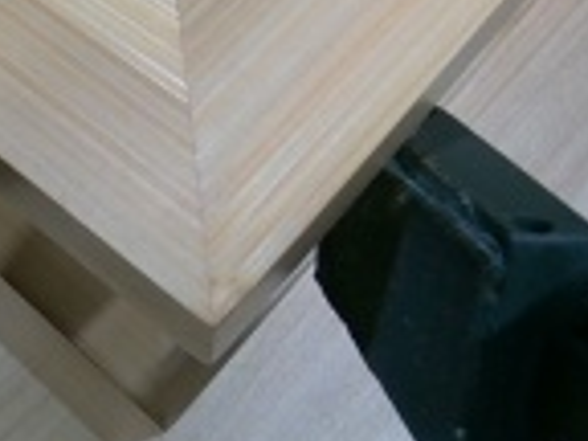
depth from camera for the spot at pixel x=230, y=104
I need it in millimeters. A rough figure will do.
86 mm

Order the spot at pixel x=541, y=336 and the spot at pixel x=63, y=418 by distance to the camera: which is closest?
the spot at pixel x=541, y=336

Tell me the distance between the camera and the spot at pixel x=132, y=18. I need it in millimeters. A rough figure will do.
87 mm

